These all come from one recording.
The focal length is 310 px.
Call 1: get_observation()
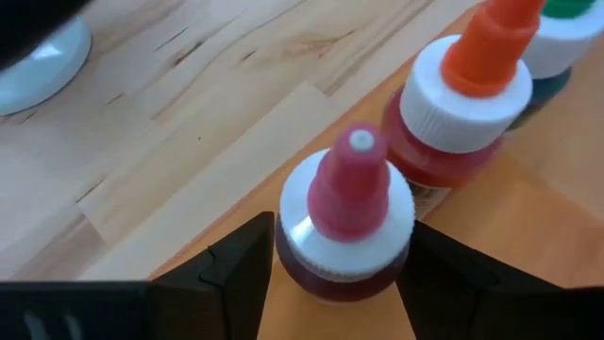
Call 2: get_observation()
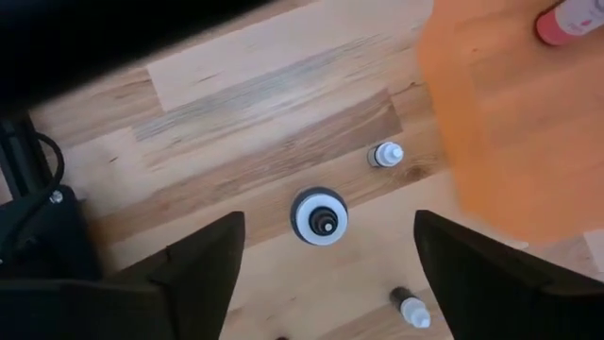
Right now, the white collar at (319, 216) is 5 cm from the gripper tips.
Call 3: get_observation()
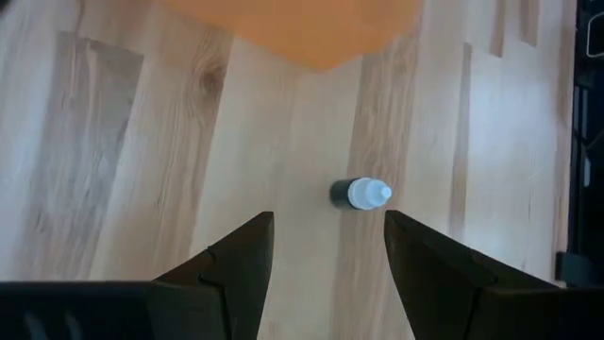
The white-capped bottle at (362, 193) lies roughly 6 cm from the fingertips.
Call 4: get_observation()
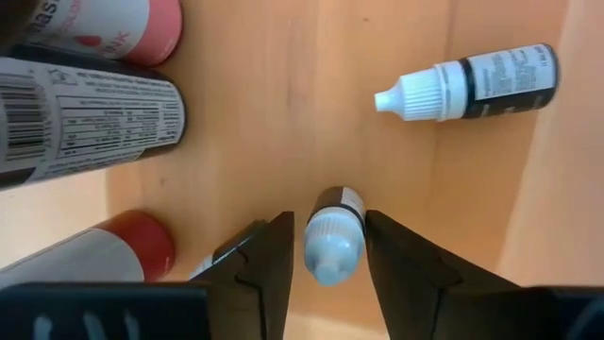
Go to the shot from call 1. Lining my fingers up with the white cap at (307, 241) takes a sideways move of 1 cm left.
